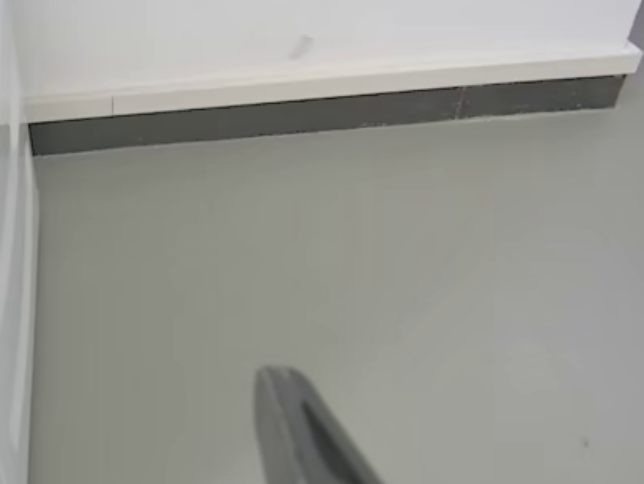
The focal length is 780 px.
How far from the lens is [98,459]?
583mm

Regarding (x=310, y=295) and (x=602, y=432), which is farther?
(x=310, y=295)

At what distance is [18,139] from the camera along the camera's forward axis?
0.688 meters

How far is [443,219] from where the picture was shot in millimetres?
862

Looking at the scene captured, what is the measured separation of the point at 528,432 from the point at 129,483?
31.6 centimetres

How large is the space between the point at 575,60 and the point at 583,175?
13.3 cm

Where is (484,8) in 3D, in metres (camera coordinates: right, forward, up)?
(0.158, 0.928, 0.241)

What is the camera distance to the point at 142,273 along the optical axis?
75.9 cm

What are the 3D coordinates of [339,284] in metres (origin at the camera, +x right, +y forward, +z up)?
(0.014, 0.772, -0.040)

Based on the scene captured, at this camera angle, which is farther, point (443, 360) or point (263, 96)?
point (263, 96)

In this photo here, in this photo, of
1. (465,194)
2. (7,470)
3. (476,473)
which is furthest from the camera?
(465,194)

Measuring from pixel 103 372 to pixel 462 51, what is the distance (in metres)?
0.546

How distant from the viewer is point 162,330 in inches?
27.57

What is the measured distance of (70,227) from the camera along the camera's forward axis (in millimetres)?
800

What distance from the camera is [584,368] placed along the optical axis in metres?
0.725

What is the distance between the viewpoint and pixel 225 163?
35.90 inches

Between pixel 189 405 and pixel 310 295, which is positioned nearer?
pixel 189 405

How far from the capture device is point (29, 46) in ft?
2.710

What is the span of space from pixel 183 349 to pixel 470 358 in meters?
0.244

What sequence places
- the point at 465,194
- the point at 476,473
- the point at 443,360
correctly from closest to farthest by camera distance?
the point at 476,473 < the point at 443,360 < the point at 465,194

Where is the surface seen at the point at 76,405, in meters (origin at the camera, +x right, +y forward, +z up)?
(-0.202, 0.620, -0.135)

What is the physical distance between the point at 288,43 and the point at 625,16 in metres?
0.356

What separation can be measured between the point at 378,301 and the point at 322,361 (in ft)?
0.316
